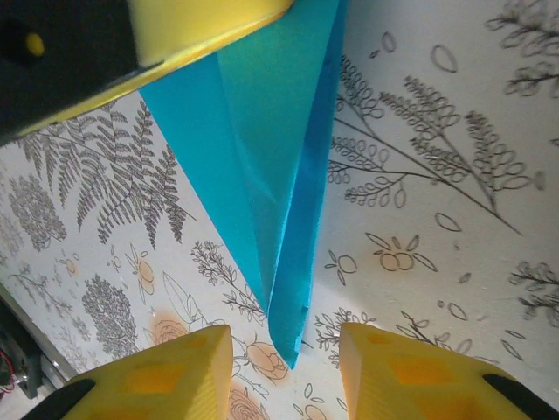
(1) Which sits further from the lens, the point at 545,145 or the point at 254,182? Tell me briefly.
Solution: Looks like the point at 254,182.
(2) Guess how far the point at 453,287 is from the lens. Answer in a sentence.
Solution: It's about 8.5 cm away.
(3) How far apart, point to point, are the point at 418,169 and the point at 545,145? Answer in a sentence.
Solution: My estimate is 2.5 cm.
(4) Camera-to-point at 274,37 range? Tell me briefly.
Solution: Roughly 8.1 cm from the viewpoint.
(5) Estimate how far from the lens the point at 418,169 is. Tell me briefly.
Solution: Maybe 8.3 cm.
